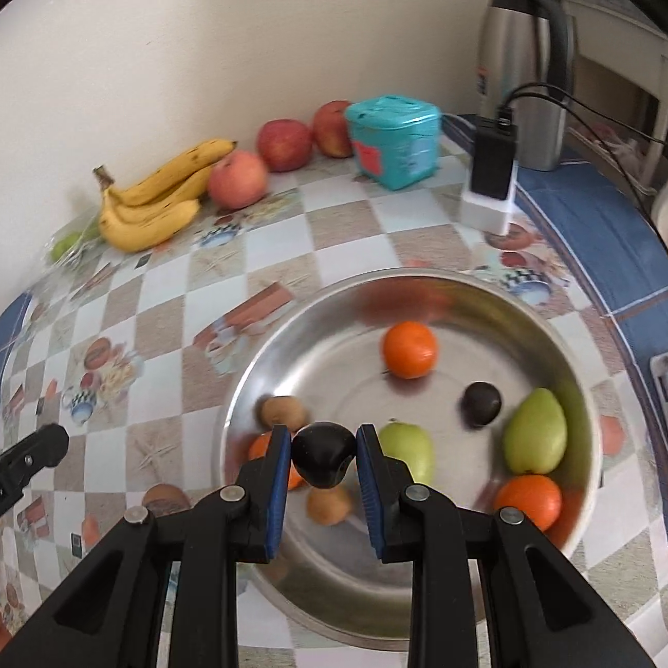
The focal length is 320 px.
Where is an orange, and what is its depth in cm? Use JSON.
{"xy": [411, 344], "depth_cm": 18.2}
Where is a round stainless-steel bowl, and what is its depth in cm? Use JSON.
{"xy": [325, 578], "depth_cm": 15.1}
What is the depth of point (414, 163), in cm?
26.3
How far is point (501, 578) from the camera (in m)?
0.048
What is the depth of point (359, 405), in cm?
20.3
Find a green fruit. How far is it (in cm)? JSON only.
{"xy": [536, 430], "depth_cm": 13.8}
